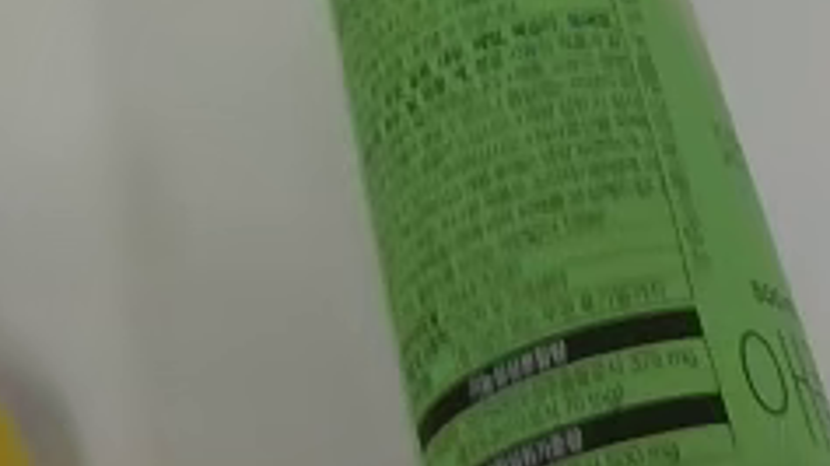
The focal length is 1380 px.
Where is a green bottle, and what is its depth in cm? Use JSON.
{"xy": [600, 338], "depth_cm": 19.0}
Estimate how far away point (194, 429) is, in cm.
26.0
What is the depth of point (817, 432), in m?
0.196
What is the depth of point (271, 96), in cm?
28.9
